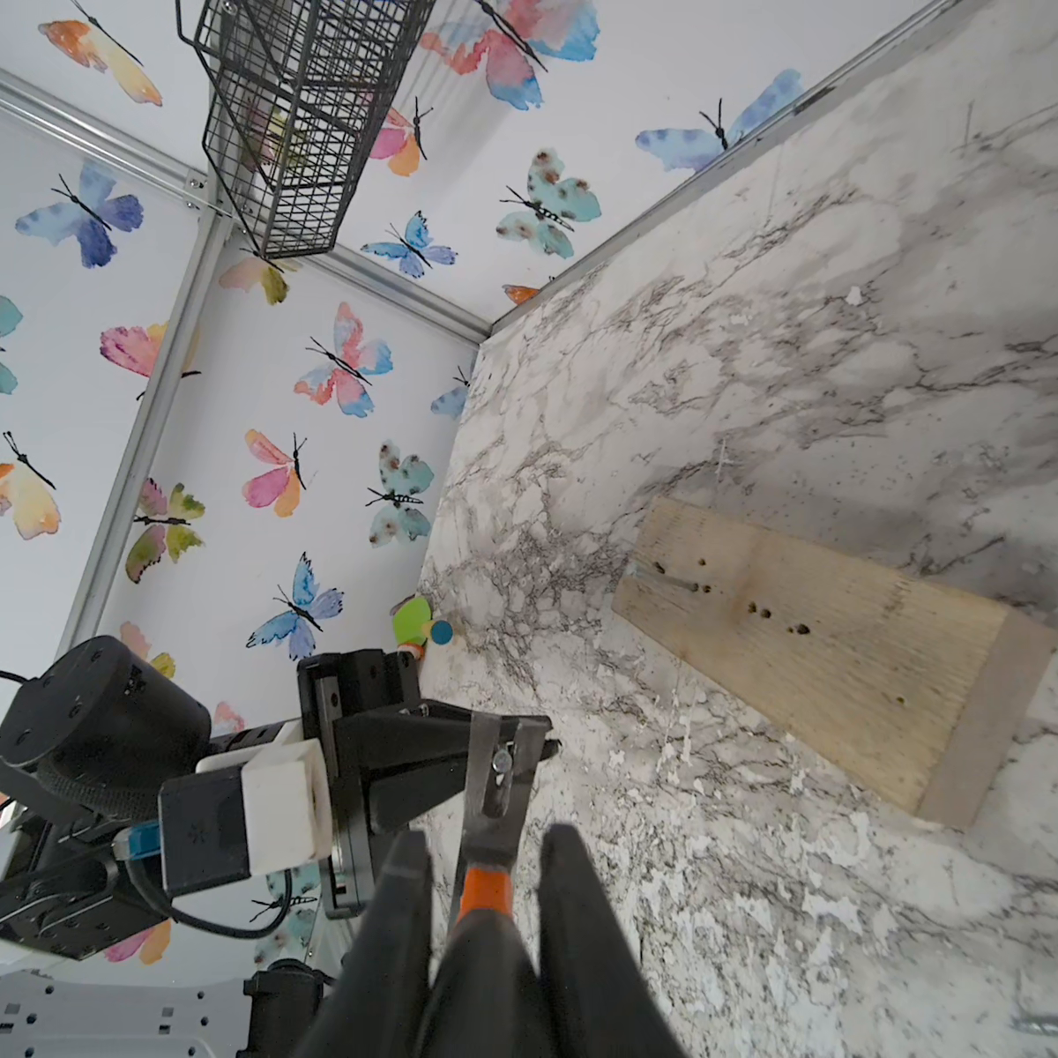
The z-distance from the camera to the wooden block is 22.9 centimetres.
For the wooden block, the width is 7.7 centimetres.
